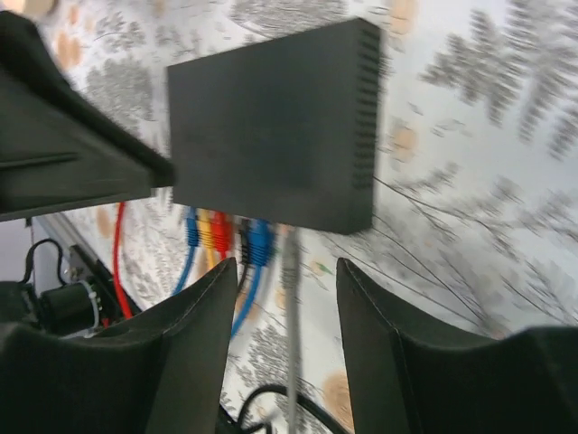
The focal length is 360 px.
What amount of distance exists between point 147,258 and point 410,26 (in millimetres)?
317

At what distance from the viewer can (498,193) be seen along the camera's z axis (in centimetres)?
15.0

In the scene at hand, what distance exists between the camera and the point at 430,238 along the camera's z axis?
0.172 meters

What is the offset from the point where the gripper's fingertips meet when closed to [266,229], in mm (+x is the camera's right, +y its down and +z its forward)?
(-13, -14, 82)

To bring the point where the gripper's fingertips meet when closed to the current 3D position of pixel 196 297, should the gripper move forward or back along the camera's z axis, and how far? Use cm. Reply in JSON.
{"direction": "back", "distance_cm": 5.1}

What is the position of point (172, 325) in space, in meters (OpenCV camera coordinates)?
(-0.026, 0.023, 0.078)

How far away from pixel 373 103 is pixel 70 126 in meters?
0.142

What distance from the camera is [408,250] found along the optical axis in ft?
0.593

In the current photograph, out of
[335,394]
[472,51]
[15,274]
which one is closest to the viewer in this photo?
[472,51]

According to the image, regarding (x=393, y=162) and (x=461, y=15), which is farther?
(x=393, y=162)

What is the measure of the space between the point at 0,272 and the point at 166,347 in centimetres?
77.3

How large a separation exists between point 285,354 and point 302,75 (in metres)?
0.185

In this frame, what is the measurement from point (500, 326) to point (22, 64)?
0.879ft

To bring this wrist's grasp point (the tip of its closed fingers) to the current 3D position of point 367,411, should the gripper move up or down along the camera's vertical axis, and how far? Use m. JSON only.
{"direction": "down", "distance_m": 0.029}

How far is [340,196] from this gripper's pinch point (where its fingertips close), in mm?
48

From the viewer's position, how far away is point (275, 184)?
20.1 cm

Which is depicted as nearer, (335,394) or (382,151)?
(382,151)

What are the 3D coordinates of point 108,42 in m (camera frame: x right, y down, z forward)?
(-0.183, -0.180, 0.355)

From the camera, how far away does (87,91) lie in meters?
0.407

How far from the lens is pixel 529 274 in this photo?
14.7cm

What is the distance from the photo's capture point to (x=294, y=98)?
183 mm

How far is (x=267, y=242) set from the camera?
0.762ft

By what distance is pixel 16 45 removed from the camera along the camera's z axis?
0.181m

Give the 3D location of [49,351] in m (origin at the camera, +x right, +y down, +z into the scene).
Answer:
(-0.027, 0.014, 0.039)

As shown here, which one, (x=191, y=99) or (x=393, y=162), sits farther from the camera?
(x=191, y=99)

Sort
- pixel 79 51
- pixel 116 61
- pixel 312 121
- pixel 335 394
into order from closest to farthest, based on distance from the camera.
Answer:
pixel 312 121
pixel 335 394
pixel 116 61
pixel 79 51

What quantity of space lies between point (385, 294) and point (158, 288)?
311 mm
